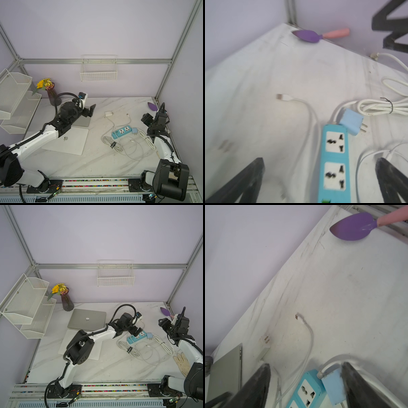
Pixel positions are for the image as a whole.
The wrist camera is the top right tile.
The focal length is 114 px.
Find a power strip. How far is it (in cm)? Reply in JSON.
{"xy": [335, 157], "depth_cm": 20.9}
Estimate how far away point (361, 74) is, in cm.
36.8
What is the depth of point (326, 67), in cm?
37.6
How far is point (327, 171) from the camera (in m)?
0.197
